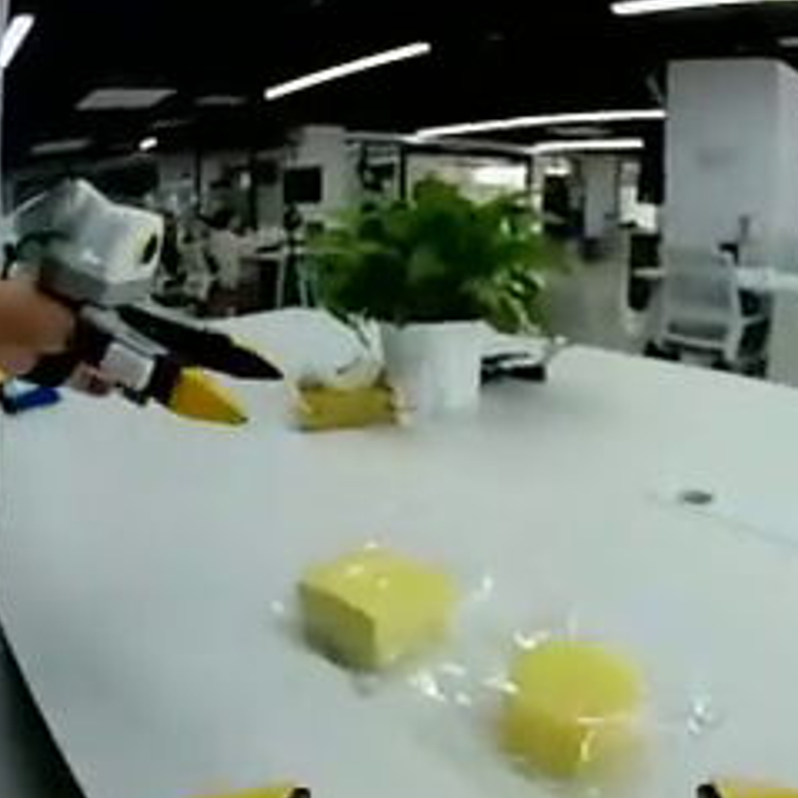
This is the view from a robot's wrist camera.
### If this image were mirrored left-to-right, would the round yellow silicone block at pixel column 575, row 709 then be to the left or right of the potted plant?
left

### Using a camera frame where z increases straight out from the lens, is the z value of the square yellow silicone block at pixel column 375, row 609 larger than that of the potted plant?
no

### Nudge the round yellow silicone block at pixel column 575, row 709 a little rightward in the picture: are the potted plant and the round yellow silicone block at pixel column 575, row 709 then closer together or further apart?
further apart

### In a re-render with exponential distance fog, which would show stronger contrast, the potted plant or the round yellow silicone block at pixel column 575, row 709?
the round yellow silicone block

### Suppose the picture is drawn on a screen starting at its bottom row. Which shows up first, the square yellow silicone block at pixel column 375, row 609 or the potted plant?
the square yellow silicone block

